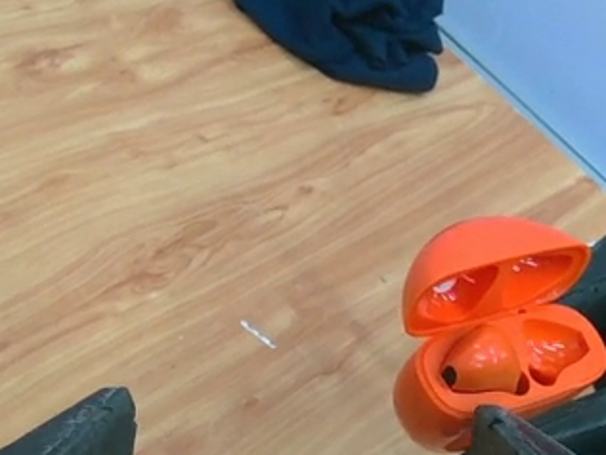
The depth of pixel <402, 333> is 49.3 cm.
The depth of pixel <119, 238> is 47.0 cm.
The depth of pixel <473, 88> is 70.6 cm.
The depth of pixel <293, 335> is 46.4 cm.
